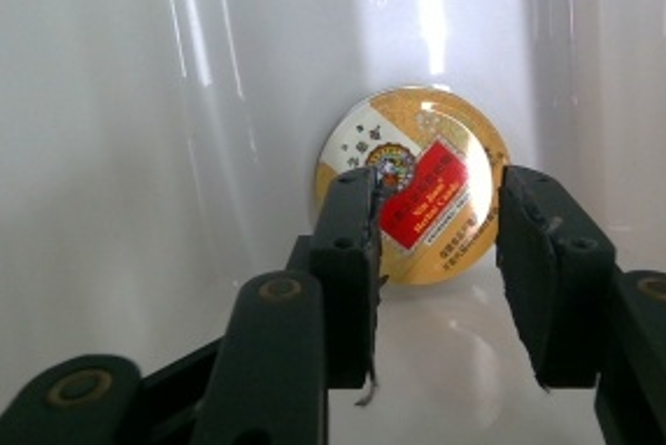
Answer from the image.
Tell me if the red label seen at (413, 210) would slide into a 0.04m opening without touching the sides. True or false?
true
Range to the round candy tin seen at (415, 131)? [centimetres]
16.9cm
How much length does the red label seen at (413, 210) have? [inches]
1.4in
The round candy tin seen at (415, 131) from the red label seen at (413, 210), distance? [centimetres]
2.7cm
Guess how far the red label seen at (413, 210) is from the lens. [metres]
0.172m
